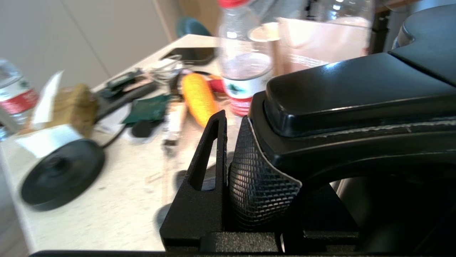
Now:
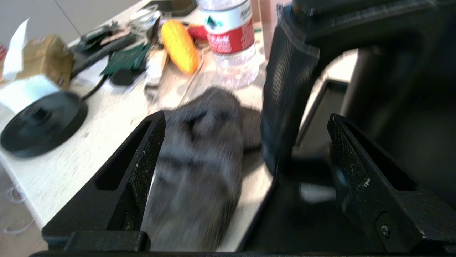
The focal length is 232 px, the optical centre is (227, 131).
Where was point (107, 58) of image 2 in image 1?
[128, 106]
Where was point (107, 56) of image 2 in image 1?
[128, 103]
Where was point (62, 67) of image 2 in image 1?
[86, 115]
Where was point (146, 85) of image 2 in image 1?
[165, 141]
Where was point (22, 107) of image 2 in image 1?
[45, 153]
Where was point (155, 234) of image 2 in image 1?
out of view
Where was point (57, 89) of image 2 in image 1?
[80, 137]
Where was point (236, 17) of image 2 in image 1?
[257, 84]
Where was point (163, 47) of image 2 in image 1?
[183, 99]
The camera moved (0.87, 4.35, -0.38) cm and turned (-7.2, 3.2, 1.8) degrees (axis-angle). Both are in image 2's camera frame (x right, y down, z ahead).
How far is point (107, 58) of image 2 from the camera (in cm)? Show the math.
Same point in image 1: (128, 106)
Lens distortion: small
Corrected for the turn = (128, 106) rotated by (7.2, -3.2, -1.8) degrees = (109, 78)
Disparity in y = 78 − 58 = 20 px
Pixels from centre = 78 − 131 = -53 px
Depth = (focal length × move down − pixels from centre × move ahead) / disparity = (232 × 4.35 − (-53) × (-0.38)) / 20 = (1009.2 − 20.14) / 20 = 989.06 / 20 = 49.5 cm
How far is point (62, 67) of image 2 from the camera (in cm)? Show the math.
Same point in image 1: (86, 115)
Lens distortion: small
Corrected for the turn = (86, 115) rotated by (7.2, -3.2, -1.8) degrees = (64, 89)
Disparity in y = 89 − 67 = 22 px
Pixels from centre = 89 − 131 = -42 px
Depth = (focal length × move down − pixels from centre × move ahead) / disparity = (232 × 4.35 − (-42) × (-0.38)) / 22 = (1009.2 − 15.96) / 22 = 993.24 / 22 = 45.1 cm
